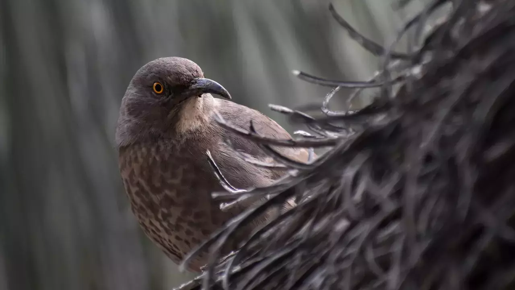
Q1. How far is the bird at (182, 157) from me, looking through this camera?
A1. 38.5 cm

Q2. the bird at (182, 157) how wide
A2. 8.7 cm

